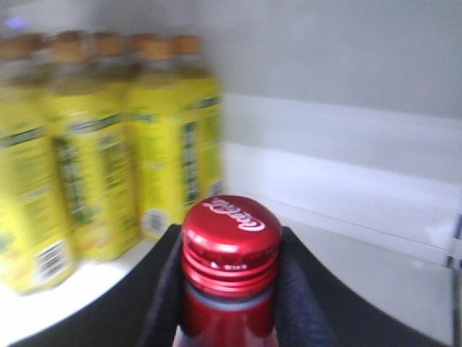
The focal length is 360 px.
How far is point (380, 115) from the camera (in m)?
0.35
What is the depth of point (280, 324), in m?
0.10
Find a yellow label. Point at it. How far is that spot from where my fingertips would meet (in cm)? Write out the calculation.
Where the fingertips would meet: pixel (231, 252), depth ≈ 12.0 cm
Yellow label: pixel (89, 133), depth ≈ 31.2 cm
Ahead = object depth − fingertip depth = 31.2 − 12.0 = 19.2 cm
Right of the fingertips ≈ -12.3 cm
Down from the fingertips ≈ -5.6 cm
Distance = √(ahead² + right² + down²) = √(19.2² + (-12.3)² + (-5.6)²) = 23.5 cm
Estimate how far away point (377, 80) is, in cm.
34.2
